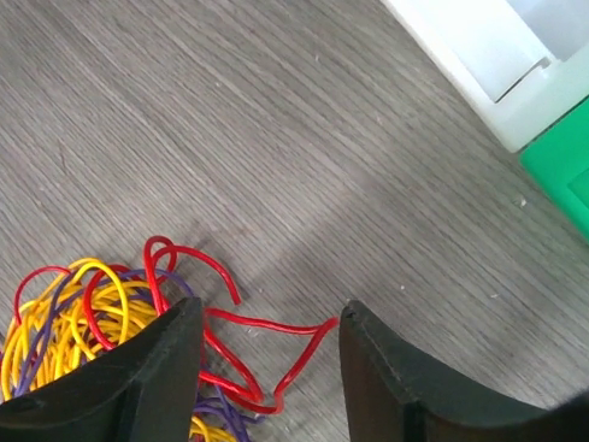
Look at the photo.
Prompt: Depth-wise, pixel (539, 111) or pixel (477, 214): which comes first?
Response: Pixel (539, 111).

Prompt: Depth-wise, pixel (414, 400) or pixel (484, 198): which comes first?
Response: Pixel (414, 400).

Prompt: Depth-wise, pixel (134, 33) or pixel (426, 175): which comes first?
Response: Pixel (426, 175).

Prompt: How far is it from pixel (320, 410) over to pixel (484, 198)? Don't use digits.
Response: Ten centimetres.

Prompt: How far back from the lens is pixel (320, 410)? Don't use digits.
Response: Twenty centimetres.

